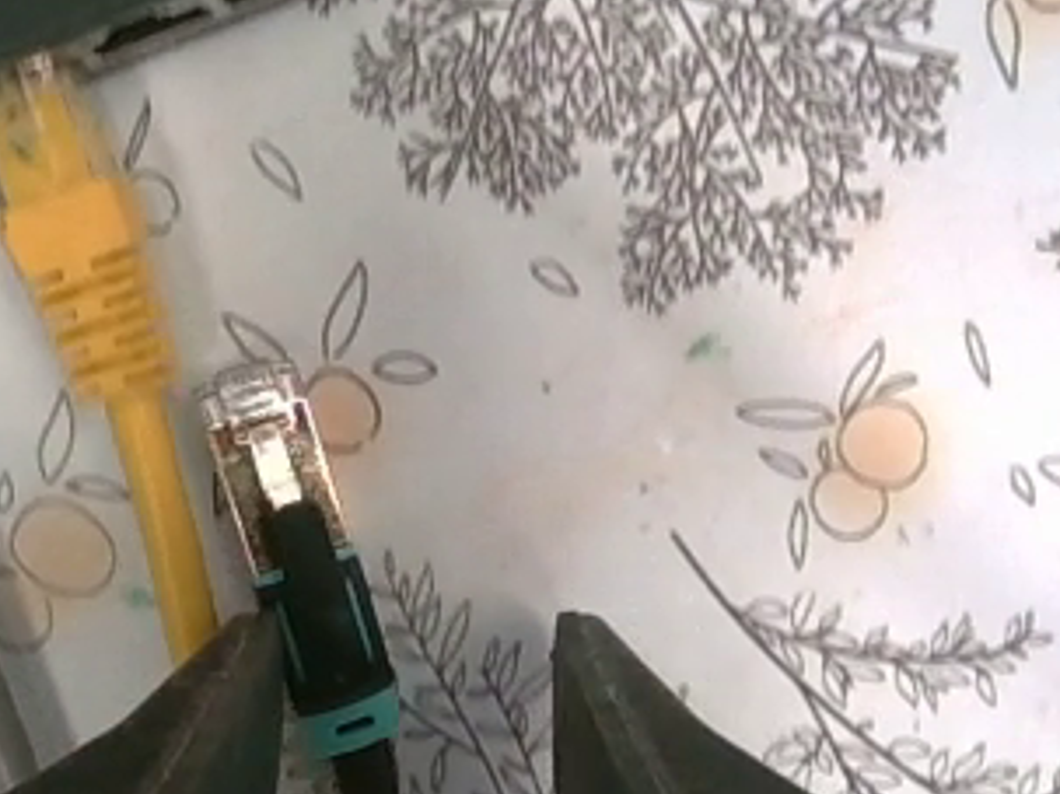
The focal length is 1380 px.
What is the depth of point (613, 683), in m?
0.120
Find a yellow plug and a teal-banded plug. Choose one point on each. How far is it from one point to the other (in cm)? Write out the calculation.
Yellow plug: pixel (71, 215), depth ~ 13.8 cm
Teal-banded plug: pixel (267, 449), depth ~ 15.3 cm
Offset across the image ~ 2.9 cm
Depth offset = 15.3 - 13.8 = 1.5 cm
Straight-line distance = sqrt(offset across the image**2 + depth offset**2) = sqrt(2.9**2 + 1.5**2) = 3.3 cm
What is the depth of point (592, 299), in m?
0.152
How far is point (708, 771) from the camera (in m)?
0.099
